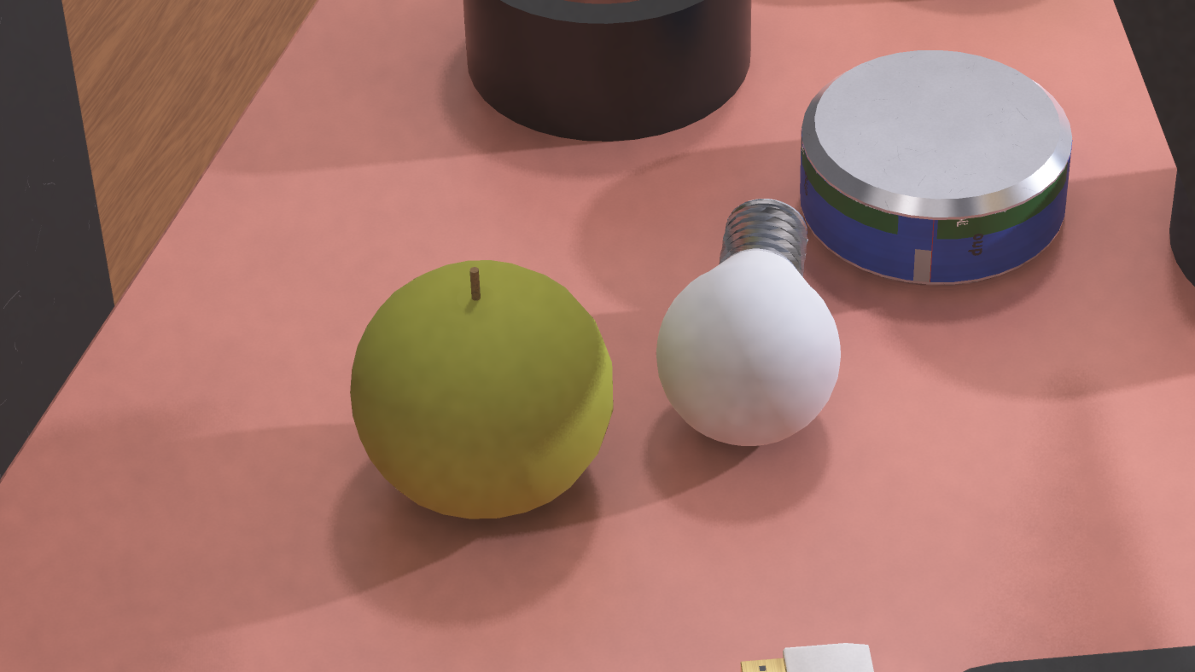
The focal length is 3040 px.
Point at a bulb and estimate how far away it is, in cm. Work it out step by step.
Location: (751, 335)
Endpoints: (697, 431), (803, 270)
Size in pixels = √((803 - 697)² + (431 - 270)²) = 193 px
Physical size ≈ 5.8 cm
Depth = focal length · physical size / size in pixels = 3040 · 5.8 / 193 = 91.4 cm
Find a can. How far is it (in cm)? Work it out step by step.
Location: (935, 167)
Endpoints: (801, 164), (1069, 171)
Size in pixels = √((1069 - 801)² + (171 - 164)²) = 268 px
Physical size ≈ 8.3 cm
Depth = focal length · physical size / size in pixels = 3040 · 8.3 / 268 = 94.1 cm
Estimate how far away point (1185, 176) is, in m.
0.80
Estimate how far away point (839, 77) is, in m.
0.98
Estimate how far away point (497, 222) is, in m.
0.98
